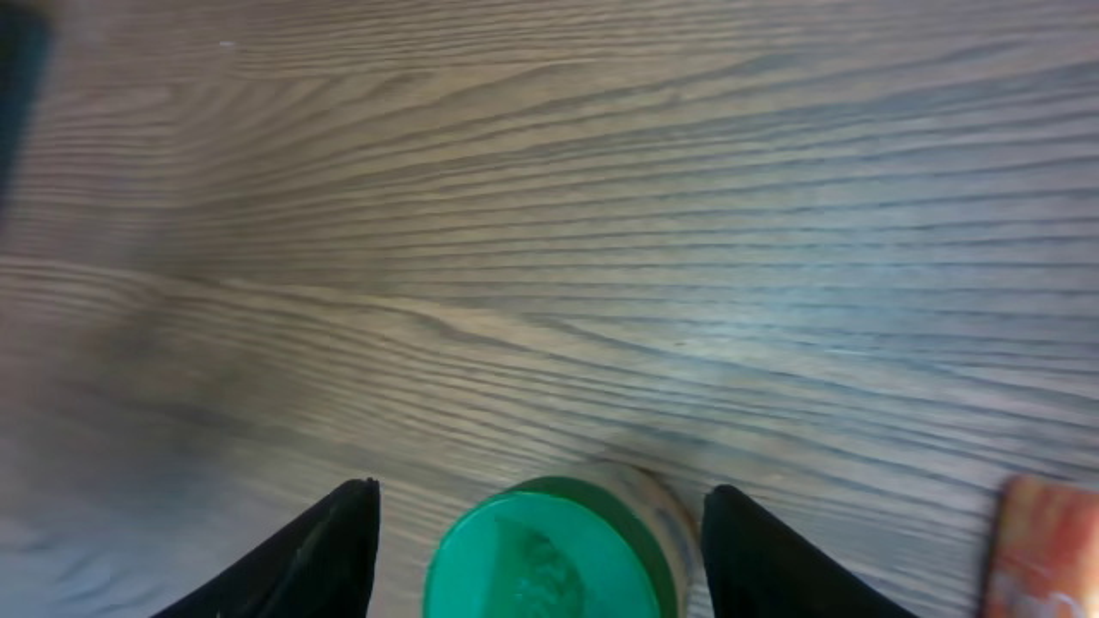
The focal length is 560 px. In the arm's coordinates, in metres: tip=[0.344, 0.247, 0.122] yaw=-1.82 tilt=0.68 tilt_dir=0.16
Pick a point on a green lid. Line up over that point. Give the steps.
Green lid: pixel (536, 558)
Where the gripper would land: (649, 455)
Gap right in the image ≈ -0.017 m
Gap up in the image ≈ -0.019 m
Image right, in the arm's axes = (cos(yaw), sin(yaw)) = (cos(-1.82), sin(-1.82)) = (-0.247, -0.969)
Image up, in the arm's axes = (-sin(yaw), cos(yaw)) = (0.969, -0.247)
Move = gap right × image right + gap up × image up = -0.017 × (-0.247, -0.969) + (-0.019) × (0.969, -0.247) = (-0.014, 0.021) m
Goal = tip + move = (0.344, 0.247) + (-0.014, 0.021) = (0.330, 0.268) m
Length of the move = √((-0.014)² + 0.021²) = 0.025 m
Lined up to begin with (within 0.02 m)? 0.025 ≥ 0.02, so no
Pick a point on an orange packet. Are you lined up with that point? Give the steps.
Orange packet: pixel (1043, 567)
Where the gripper would land: (649, 455)
Gap right in the image ≈ 0.107 m
Gap up in the image ≈ -0.023 m
Image right, in the arm's axes = (cos(yaw), sin(yaw)) = (cos(-1.82), sin(-1.82)) = (-0.247, -0.969)
Image up, in the arm's axes = (-sin(yaw), cos(yaw)) = (0.969, -0.247)
Move = gap right × image right + gap up × image up = 0.107 × (-0.247, -0.969) + (-0.023) × (0.969, -0.247) = (-0.049, -0.098) m
Goal = tip + move = (0.344, 0.247) + (-0.049, -0.098) = (0.295, 0.149) m
Length of the move = √((-0.049)² + (-0.098)²) = 0.110 m
Lined up (within 0.02 m)? 0.110 ≥ 0.02, so no
